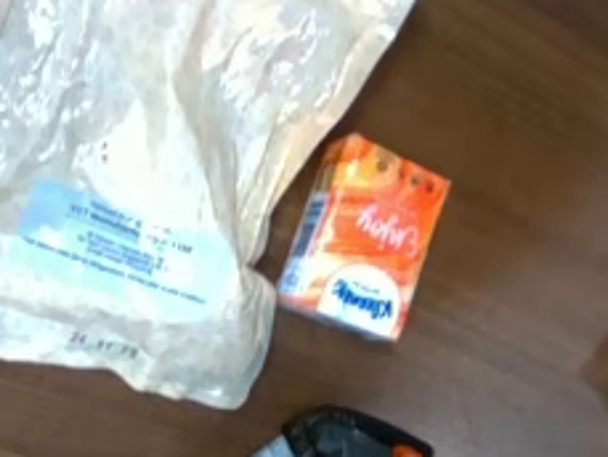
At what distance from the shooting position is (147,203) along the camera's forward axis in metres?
0.31

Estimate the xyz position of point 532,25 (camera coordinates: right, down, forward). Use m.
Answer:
(0.109, -0.097, 0.436)

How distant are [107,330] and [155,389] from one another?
3.5 centimetres

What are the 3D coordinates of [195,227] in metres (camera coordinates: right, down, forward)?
(-0.041, 0.000, 0.318)

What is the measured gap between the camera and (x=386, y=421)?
15.47 inches

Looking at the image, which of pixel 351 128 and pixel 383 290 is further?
pixel 351 128

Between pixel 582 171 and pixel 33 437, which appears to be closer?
pixel 33 437

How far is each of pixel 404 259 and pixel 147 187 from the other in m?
0.11

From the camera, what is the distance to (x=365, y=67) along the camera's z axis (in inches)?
14.19

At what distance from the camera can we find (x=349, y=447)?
1.176ft

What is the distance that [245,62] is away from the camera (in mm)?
339

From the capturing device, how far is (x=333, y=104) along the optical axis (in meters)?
0.35

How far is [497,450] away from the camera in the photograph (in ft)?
1.38

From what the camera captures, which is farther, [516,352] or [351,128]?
[516,352]

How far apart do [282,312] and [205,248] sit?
65 mm

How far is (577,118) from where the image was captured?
1.468ft

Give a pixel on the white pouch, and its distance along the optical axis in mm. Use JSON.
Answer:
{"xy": [139, 118], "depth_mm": 315}

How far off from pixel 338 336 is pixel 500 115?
5.30 inches
